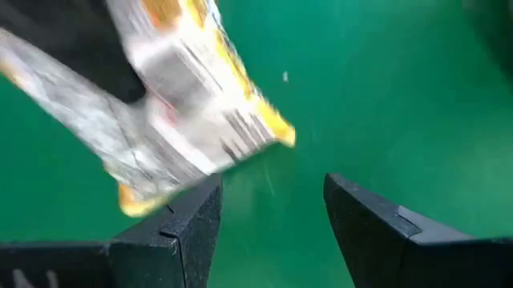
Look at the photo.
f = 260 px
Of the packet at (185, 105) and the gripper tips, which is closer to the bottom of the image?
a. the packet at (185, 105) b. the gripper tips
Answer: b
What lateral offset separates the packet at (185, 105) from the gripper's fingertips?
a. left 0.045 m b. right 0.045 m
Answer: a
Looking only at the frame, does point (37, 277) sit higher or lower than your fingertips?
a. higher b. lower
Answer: b
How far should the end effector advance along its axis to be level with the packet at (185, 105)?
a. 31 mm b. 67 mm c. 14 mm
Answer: a
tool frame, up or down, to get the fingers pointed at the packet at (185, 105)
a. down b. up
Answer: b
